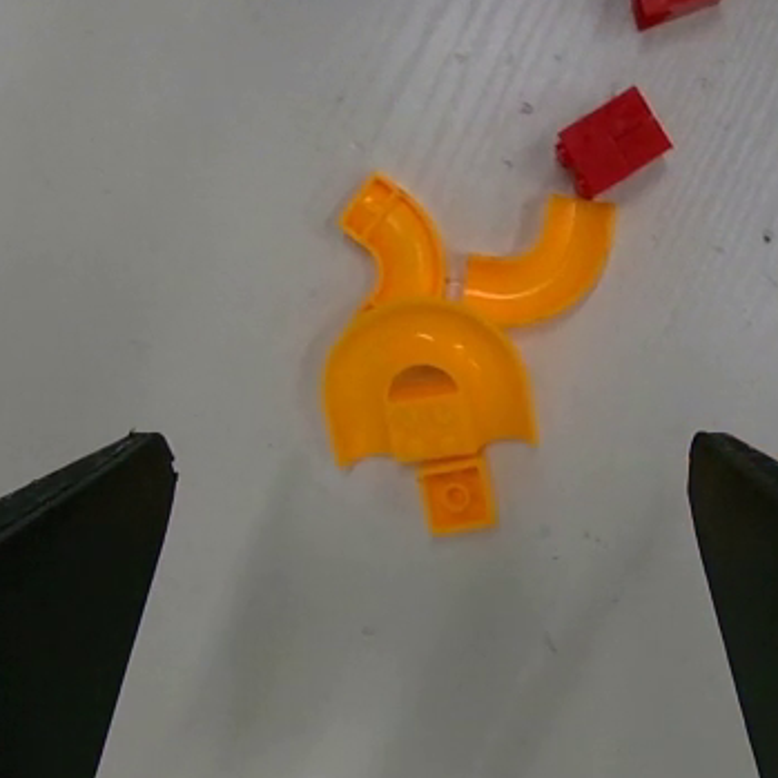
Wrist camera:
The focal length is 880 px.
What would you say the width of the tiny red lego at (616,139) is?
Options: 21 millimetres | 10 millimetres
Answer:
21 millimetres
